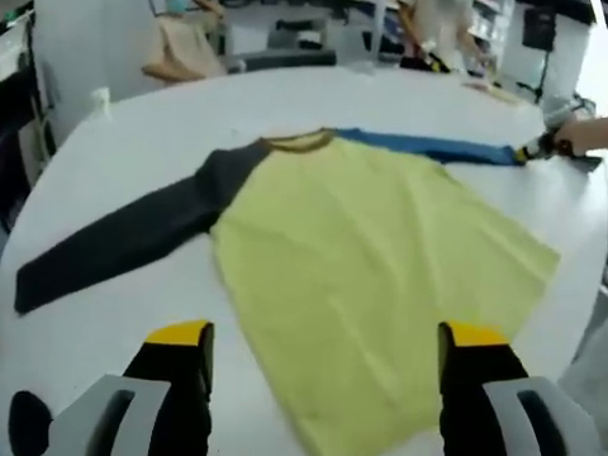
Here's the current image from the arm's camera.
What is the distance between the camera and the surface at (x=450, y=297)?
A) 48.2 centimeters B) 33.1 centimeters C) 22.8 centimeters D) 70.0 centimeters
C)
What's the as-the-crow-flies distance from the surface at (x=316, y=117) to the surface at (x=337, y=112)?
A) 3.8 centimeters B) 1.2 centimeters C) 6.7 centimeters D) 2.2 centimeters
C)
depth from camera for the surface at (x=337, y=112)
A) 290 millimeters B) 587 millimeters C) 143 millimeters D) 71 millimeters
B)
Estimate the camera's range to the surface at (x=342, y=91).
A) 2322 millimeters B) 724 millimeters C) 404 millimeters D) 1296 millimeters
B)
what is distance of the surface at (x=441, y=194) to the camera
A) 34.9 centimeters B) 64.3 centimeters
A)
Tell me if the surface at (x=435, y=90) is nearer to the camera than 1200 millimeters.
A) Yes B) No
A)
